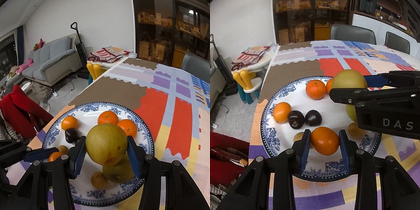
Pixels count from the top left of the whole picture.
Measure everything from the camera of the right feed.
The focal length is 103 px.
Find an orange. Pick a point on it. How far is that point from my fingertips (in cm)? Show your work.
Where the fingertips would meet: pixel (324, 133), depth ≈ 13.1 cm
Orange: pixel (325, 140), depth ≈ 10.4 cm
Ahead = object depth − fingertip depth = 10.4 − 13.1 = -2.7 cm
Right of the fingertips ≈ 0.1 cm
Down from the fingertips ≈ 0.1 cm
Straight-line distance = √(ahead² + right² + down²) = √((-2.7)² + 0.1² + 0.1²) = 2.7 cm
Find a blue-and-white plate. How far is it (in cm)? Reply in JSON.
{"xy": [270, 136], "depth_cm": 14.5}
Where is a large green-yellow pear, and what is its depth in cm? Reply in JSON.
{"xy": [348, 81], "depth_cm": 11.5}
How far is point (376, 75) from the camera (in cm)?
12.8
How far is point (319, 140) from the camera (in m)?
0.105
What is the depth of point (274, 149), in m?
0.130
